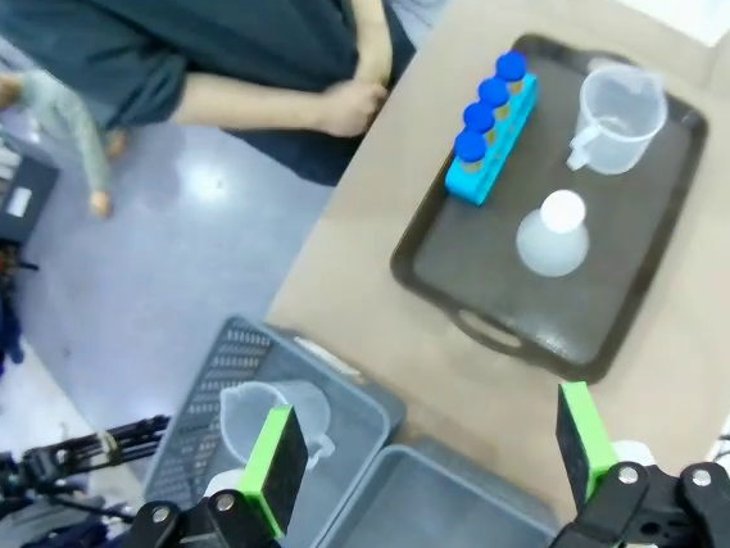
is the point at <692, 243> behind the point at <118, 533> depth-wise
True or false?
False
is the point at <164, 309> behind the point at <316, 383> depth-wise
True or false?
True
is the point at <307, 96> behind the point at <509, 311> depth-wise
True or false?
True
Where along the depth axis is the point at <237, 89>, counting from the camera in cm? Number only.
57.0
